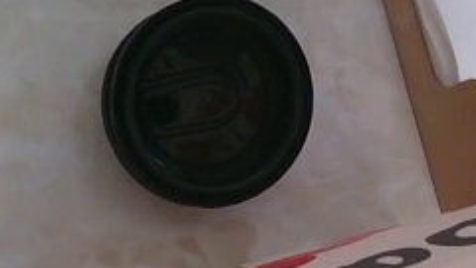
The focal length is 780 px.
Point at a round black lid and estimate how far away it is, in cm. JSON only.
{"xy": [207, 86], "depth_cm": 34.5}
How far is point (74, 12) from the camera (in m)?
0.35
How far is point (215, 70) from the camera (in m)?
0.35
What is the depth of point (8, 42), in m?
0.34
